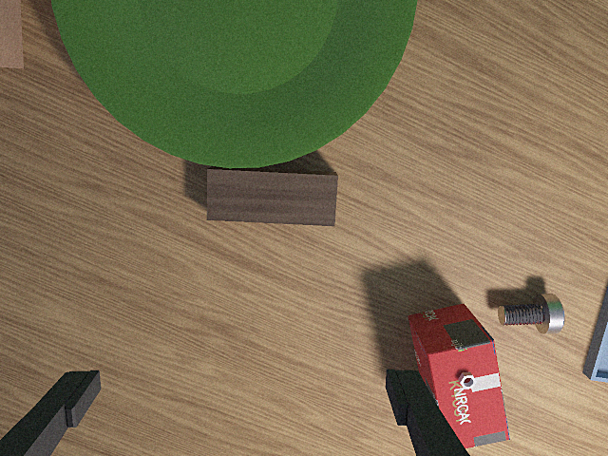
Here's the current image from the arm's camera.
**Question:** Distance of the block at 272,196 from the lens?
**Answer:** 0.374 meters

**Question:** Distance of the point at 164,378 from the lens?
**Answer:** 0.429 meters

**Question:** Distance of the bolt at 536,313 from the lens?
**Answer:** 0.394 meters

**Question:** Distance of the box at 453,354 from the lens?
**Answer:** 0.352 meters

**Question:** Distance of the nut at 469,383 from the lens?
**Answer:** 0.354 meters

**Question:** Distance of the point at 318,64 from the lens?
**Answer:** 0.368 meters

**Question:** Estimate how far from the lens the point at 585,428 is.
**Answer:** 0.442 meters

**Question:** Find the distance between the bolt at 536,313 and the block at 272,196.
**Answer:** 0.218 meters

